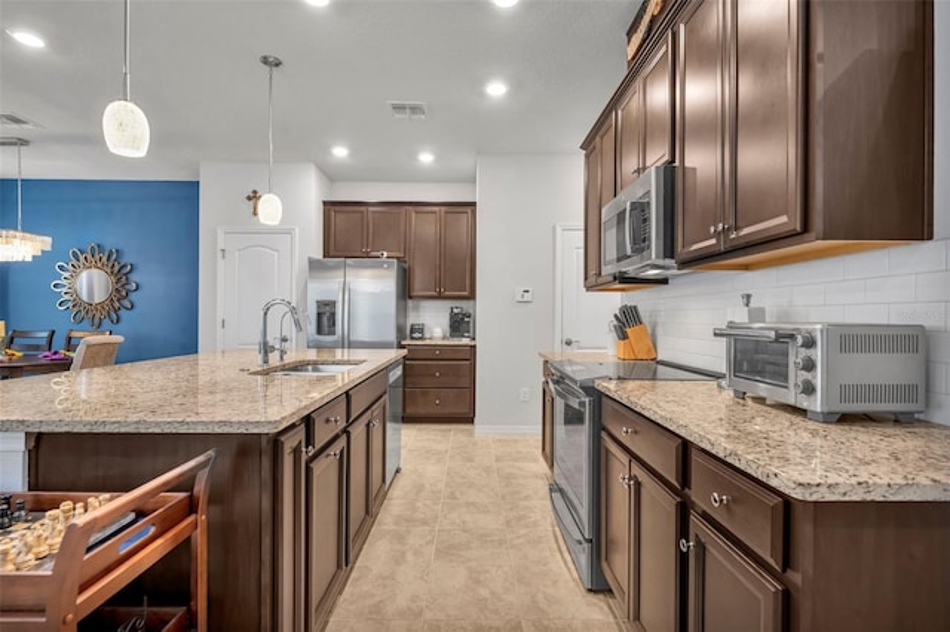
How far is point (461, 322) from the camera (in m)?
5.65
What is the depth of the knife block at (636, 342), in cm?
298.4
